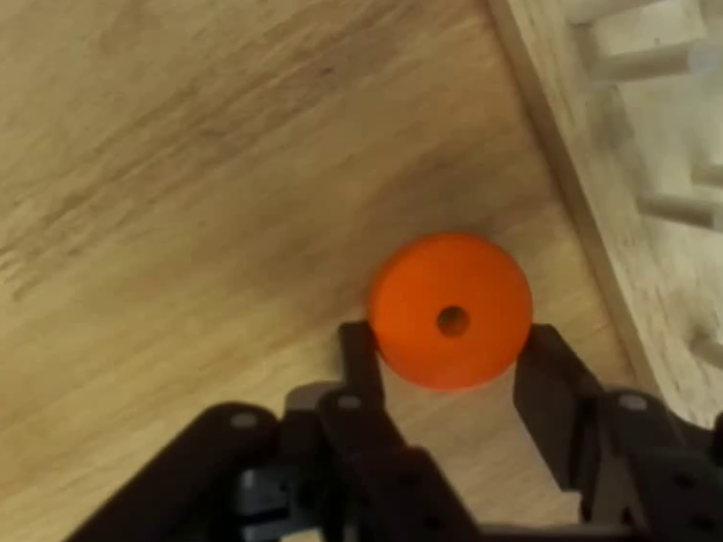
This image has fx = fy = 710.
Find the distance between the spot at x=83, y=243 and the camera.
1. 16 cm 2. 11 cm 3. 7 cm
1

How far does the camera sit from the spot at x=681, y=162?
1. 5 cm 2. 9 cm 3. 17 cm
3

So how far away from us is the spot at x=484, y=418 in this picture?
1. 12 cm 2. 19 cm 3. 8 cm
2

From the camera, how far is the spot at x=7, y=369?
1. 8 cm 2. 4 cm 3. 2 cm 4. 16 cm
4

